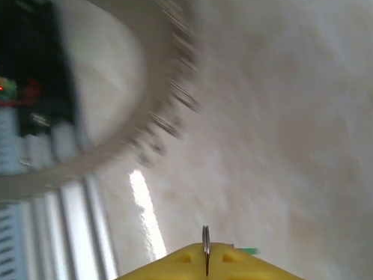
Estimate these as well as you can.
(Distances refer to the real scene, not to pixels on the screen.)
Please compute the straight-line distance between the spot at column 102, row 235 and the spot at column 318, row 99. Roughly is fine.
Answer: Roughly 241 millimeters.
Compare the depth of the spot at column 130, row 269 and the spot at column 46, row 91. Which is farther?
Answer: The spot at column 46, row 91, I'd say.
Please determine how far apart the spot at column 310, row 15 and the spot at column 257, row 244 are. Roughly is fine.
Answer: approx 242 millimeters
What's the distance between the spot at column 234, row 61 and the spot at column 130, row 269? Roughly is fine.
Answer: It's about 229 millimeters.
